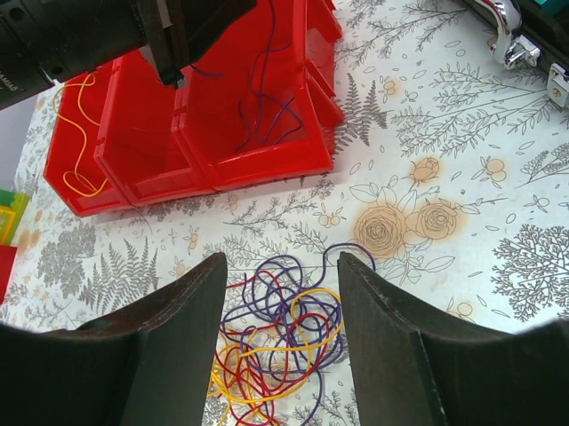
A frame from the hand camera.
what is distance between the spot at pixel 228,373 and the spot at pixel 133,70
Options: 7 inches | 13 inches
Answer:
13 inches
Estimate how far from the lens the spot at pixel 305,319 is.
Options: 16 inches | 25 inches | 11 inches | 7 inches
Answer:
11 inches
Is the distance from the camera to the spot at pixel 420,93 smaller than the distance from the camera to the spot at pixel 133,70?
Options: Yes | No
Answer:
Yes
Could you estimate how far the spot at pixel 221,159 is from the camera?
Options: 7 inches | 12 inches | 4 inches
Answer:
12 inches
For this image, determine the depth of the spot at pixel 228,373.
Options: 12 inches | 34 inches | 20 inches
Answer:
12 inches
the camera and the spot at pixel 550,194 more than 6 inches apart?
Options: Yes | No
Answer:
Yes
